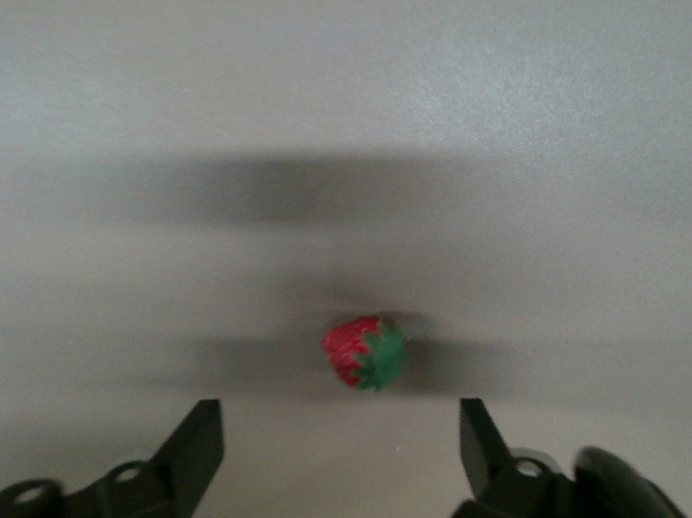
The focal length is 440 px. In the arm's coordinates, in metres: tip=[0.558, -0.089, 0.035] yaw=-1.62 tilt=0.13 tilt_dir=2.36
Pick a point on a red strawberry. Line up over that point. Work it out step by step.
Red strawberry: pixel (366, 353)
Going straight down, the gripper lands at: (347, 371)
Gap right in the image ≈ 0.009 m
Gap up in the image ≈ 0.008 m
Image right, in the arm's axes = (cos(yaw), sin(yaw)) = (cos(-1.62), sin(-1.62)) = (-0.049, -0.999)
Image up, in the arm's axes = (-sin(yaw), cos(yaw)) = (0.999, -0.049)
Move = gap right × image right + gap up × image up = 0.009 × (-0.049, -0.999) + 0.008 × (0.999, -0.049) = (0.008, -0.009) m
Goal = tip + move = (0.558, -0.089) + (0.008, -0.009) = (0.566, -0.098) m
Distance to move = √(0.008² + (-0.009)²) = 0.012 m
Lined up before the move (within 0.02 m)? 0.012 < 0.02, so yes
